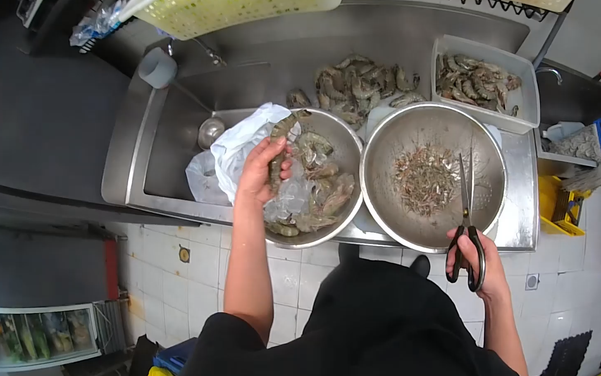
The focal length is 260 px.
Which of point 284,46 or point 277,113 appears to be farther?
point 284,46

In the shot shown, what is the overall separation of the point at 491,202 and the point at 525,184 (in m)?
0.217

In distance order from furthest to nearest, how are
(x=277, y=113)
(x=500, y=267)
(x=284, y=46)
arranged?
(x=284, y=46)
(x=277, y=113)
(x=500, y=267)

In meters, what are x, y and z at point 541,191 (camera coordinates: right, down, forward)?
(1.251, 0.017, 0.882)

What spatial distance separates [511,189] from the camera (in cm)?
53.8

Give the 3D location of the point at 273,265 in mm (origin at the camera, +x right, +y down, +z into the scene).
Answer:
(-187, 499, 1605)

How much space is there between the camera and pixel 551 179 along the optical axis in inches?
34.07

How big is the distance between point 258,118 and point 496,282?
0.589 m

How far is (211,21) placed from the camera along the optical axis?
27.4 cm

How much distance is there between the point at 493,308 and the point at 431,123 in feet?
1.458

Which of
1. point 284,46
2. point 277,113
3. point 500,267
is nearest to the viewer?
point 500,267

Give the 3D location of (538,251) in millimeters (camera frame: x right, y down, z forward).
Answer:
(1451, 406, 1017)

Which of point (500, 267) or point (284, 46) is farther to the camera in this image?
point (284, 46)

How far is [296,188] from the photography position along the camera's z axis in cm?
63.3

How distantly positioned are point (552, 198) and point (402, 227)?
1.162 metres

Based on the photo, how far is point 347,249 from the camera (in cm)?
147.4

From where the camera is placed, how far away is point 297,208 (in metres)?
0.626

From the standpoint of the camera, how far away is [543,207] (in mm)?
875

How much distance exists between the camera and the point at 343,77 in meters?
0.712

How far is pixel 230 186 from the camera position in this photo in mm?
603

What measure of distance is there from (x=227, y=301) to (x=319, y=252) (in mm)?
1145

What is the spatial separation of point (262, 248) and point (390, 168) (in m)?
0.367
